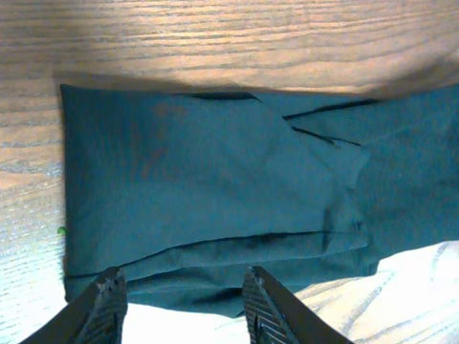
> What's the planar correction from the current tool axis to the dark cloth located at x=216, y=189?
right by 2.5 cm and down by 5.4 cm
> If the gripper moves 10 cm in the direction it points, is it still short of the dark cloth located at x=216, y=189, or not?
yep
